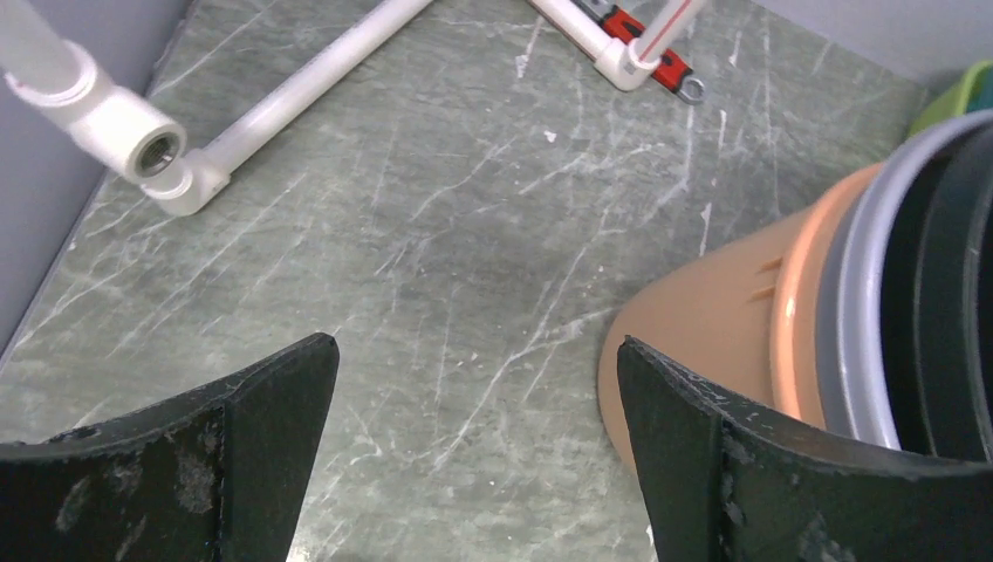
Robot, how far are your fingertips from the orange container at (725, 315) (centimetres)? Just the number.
17.9

